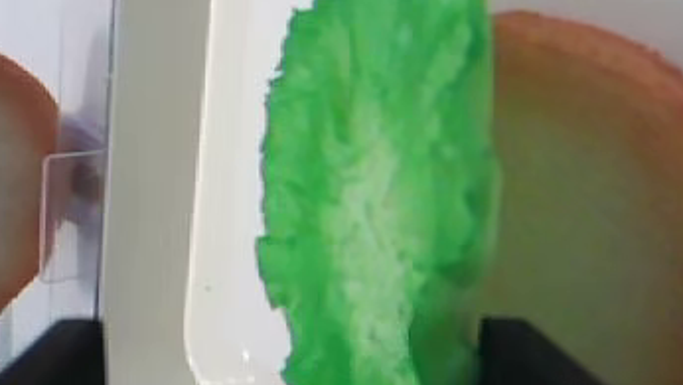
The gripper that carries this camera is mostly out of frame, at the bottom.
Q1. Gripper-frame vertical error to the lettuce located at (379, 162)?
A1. up 2.4 centimeters

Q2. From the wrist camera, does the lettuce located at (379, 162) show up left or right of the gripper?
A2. right

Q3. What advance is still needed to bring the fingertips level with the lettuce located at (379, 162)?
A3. around 1.4 centimeters

